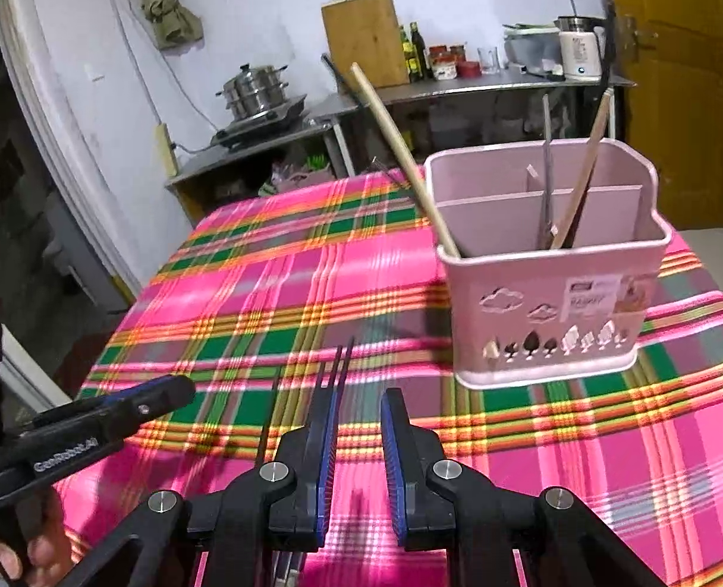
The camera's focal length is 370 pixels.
What is the depth value of the point at [357, 217]?
Around 49.4 centimeters
Which one is closer up, the pink divided utensil holder at [549, 303] or the point at [126, 280]?
The pink divided utensil holder at [549, 303]
Please verify whether the lens is less than 50 centimeters from the metal counter at [477, 86].
No
how far apart the metal counter at [477, 86] and the pink divided utensil holder at [549, 303]
Around 114.5 centimeters
